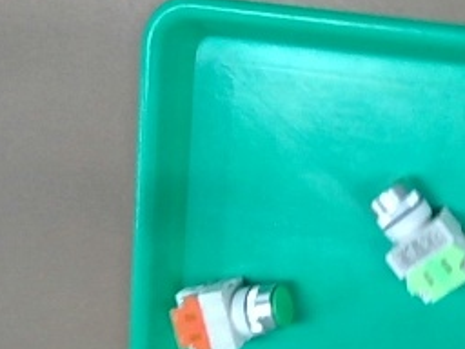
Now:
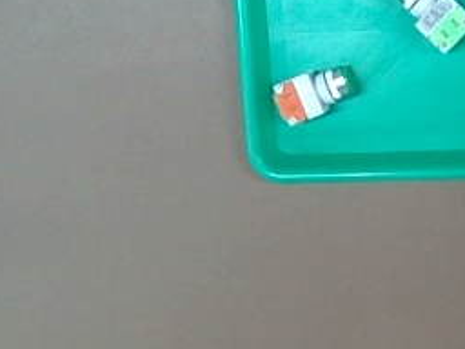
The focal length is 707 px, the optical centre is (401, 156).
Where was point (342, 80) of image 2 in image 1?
[268, 309]
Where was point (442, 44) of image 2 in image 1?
[422, 293]
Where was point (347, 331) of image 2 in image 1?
out of view
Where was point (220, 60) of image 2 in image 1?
[117, 236]
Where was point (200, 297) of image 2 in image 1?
out of view
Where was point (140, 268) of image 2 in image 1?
out of view
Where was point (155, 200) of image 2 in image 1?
out of view
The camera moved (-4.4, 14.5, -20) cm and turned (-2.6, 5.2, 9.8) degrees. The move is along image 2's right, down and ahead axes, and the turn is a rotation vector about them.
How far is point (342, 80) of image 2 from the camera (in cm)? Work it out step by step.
Same point in image 1: (268, 309)
Lens distortion: small
With the camera's turn undone = (268, 309) rotated by (2.6, -5.2, -9.8) degrees = (228, 305)
Shift in y = 305 - 80 = 225 px
Pixels from centre = 305 - 156 = 149 px
Depth = (focal length * move down - pixels from centre * move ahead) / shift = (707 * 14.5 - 149 * (-20)) / 225 = (10251.5 - (-2980)) / 225 = 13231.5 / 225 = 58.8 cm
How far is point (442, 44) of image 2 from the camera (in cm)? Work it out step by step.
Same point in image 1: (422, 293)
Lens distortion: small
With the camera's turn undone = (422, 293) rotated by (2.6, -5.2, -9.8) degrees = (378, 260)
Shift in y = 260 - 44 = 216 px
Pixels from centre = 260 - 156 = 104 px
Depth = (focal length * move down - pixels from centre * move ahead) / shift = (707 * 14.5 - 104 * (-20)) / 216 = (10251.5 - (-2080)) / 216 = 12331.5 / 216 = 57.1 cm
